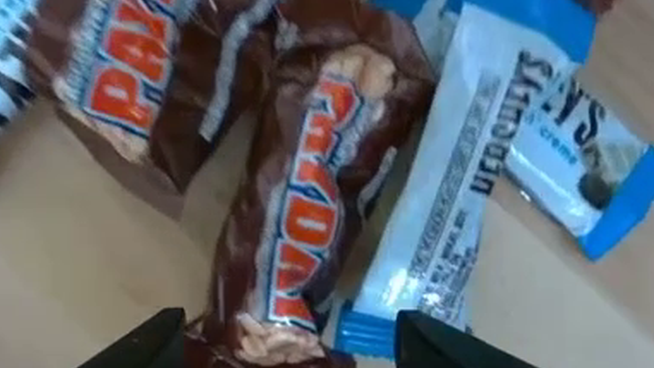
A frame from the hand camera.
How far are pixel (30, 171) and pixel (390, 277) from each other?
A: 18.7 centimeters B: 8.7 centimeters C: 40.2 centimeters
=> B
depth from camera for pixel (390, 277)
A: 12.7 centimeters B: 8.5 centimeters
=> A
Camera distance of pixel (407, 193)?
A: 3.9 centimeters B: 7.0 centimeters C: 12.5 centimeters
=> C
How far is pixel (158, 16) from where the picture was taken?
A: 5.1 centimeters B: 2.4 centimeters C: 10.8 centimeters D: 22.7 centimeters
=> C
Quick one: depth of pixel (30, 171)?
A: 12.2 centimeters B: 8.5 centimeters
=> A
